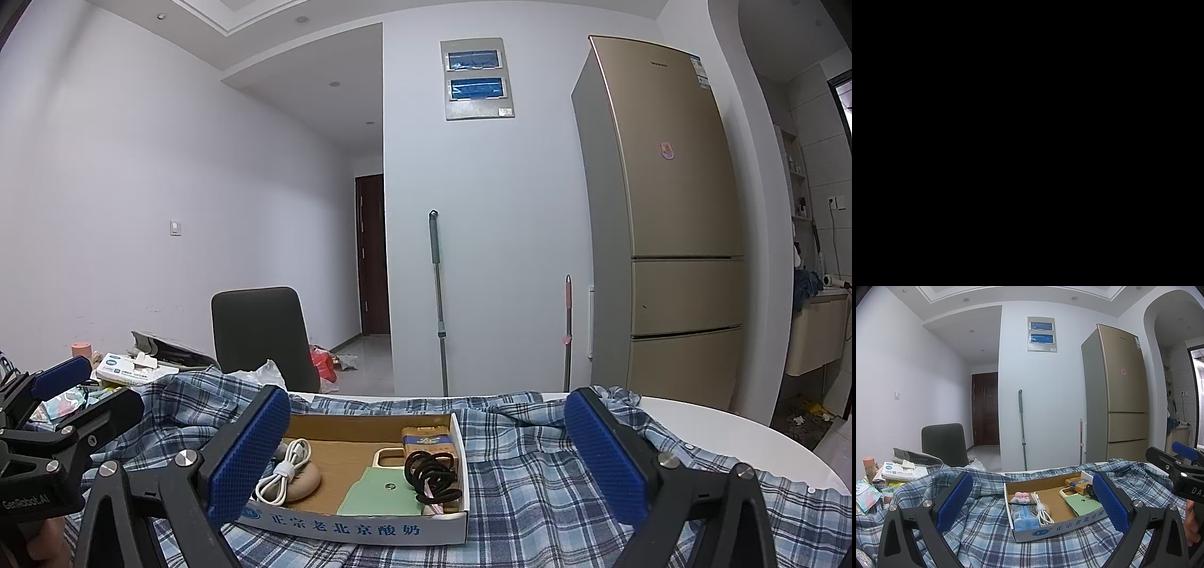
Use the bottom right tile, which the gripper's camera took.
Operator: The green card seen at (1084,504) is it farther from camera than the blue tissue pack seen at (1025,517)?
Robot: Yes
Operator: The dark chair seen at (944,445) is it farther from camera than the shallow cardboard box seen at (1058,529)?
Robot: Yes
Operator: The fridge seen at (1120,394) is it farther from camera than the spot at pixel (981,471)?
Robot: Yes
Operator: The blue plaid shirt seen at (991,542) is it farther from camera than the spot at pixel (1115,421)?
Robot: No
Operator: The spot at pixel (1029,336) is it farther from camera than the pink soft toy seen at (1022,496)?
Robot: Yes
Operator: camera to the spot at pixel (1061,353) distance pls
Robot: 57.1 inches
